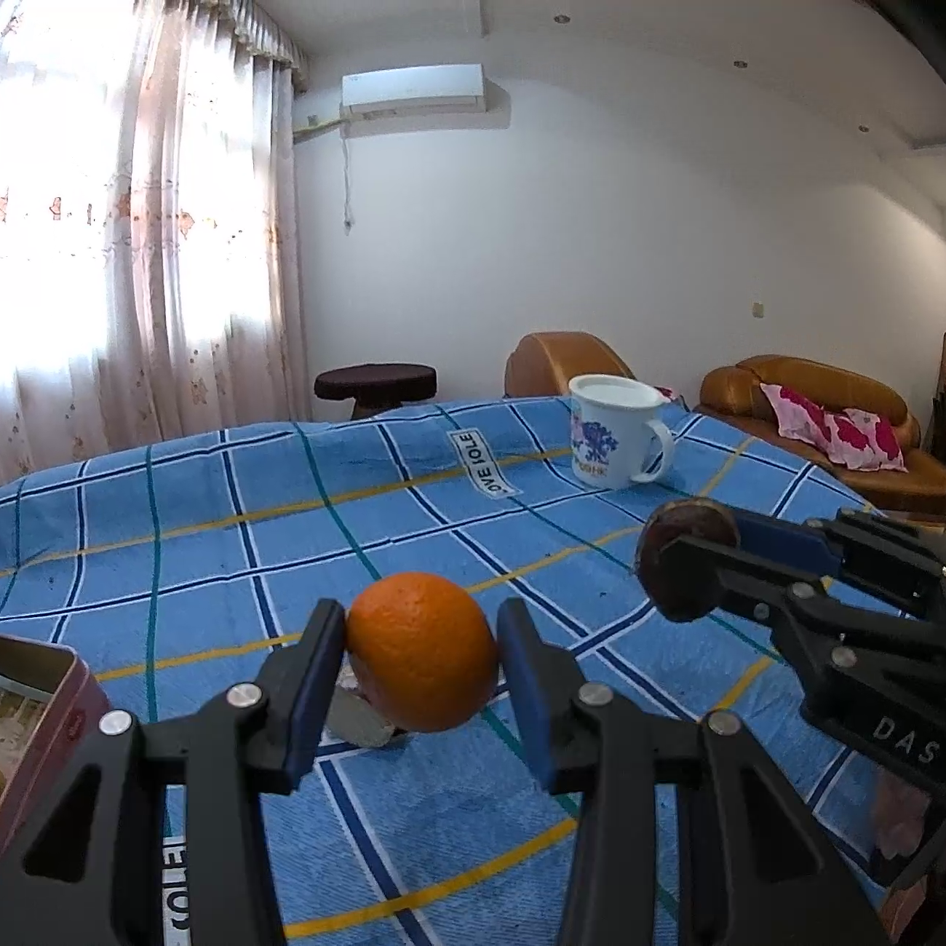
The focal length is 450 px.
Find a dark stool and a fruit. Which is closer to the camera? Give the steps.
Dark stool: pixel (377, 384), depth ≈ 201.4 cm
Fruit: pixel (683, 522), depth ≈ 12.3 cm
Depths: 12.3 < 201.4
Closer to the camera: fruit
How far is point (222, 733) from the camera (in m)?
0.064
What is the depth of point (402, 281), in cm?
229.3
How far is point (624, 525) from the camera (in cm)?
34.4
